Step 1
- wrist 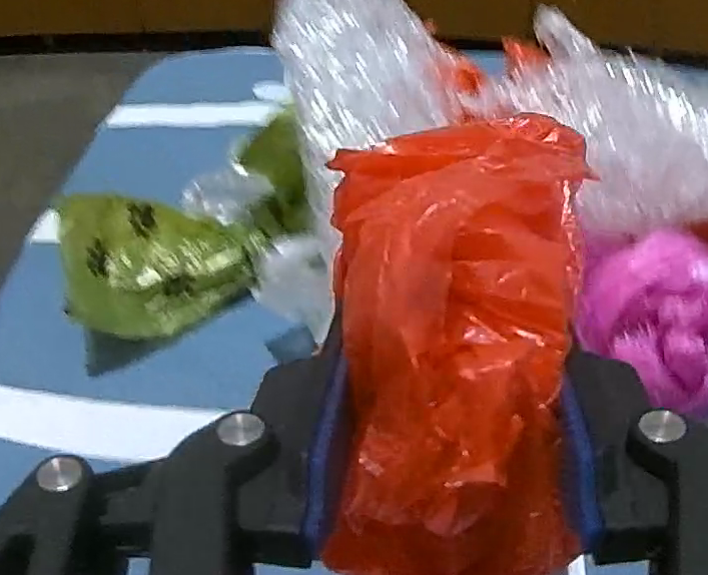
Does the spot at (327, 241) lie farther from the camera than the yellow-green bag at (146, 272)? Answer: no
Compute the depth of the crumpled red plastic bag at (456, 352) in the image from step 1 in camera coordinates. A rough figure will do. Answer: 9 centimetres
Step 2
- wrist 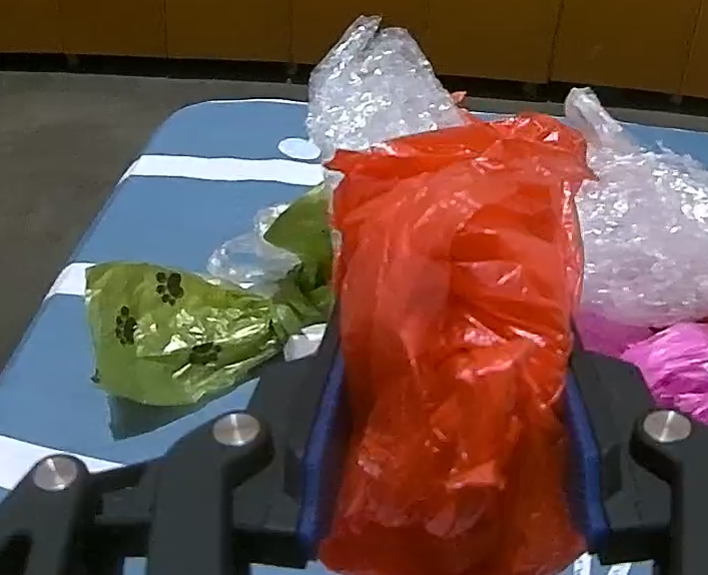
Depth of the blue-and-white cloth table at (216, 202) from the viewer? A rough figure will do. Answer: 41 centimetres
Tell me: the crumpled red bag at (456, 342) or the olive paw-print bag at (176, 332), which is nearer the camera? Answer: the crumpled red bag
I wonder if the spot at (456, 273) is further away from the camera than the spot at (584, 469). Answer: yes
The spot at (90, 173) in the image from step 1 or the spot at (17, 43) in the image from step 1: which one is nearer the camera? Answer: the spot at (90, 173) in the image from step 1
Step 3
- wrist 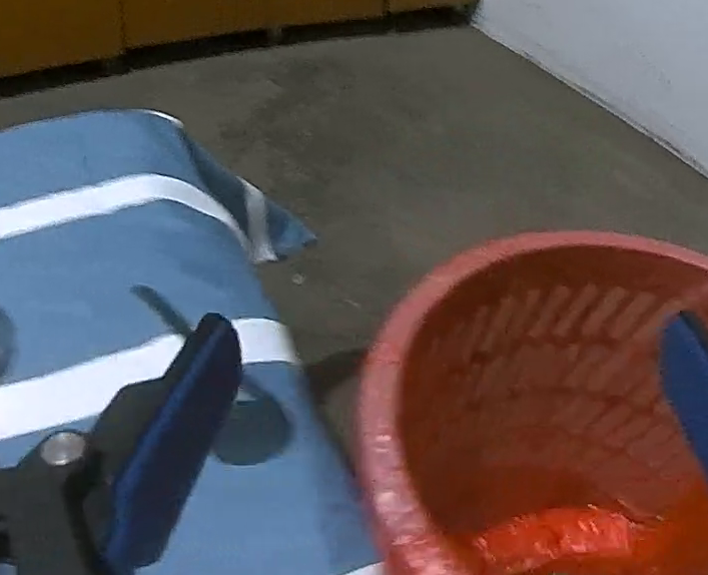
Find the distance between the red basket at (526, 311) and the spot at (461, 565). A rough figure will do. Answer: 20 centimetres
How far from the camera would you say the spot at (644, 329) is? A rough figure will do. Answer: 37 centimetres
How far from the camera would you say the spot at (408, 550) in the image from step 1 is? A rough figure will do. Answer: 10 centimetres
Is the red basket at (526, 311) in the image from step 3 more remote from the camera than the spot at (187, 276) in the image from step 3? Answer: yes
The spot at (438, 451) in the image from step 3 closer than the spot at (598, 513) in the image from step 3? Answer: yes
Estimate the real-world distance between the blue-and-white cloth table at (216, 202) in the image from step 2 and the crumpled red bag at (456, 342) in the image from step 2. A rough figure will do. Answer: 34 centimetres
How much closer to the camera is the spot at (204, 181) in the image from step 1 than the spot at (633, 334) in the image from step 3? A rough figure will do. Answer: 6 centimetres
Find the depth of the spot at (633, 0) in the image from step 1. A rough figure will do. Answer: 151 centimetres
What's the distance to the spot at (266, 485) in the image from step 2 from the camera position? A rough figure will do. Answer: 8 centimetres
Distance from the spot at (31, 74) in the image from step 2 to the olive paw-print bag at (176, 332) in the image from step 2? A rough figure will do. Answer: 191 centimetres
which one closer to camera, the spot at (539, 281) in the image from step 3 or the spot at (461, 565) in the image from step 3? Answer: the spot at (461, 565) in the image from step 3
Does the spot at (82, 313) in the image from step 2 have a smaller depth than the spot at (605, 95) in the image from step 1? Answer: no
